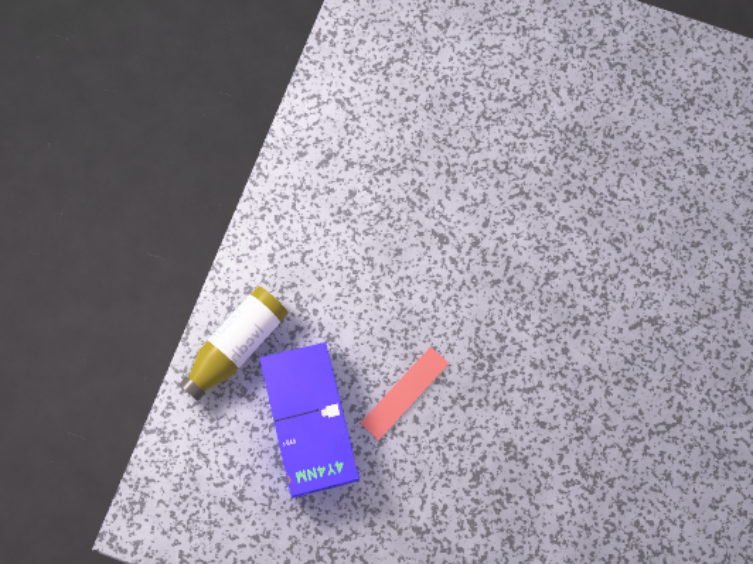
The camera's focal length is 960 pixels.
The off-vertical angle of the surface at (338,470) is 90°.
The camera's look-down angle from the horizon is 75°.
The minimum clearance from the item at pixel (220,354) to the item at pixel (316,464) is 13 mm.
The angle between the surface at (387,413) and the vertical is 90°.
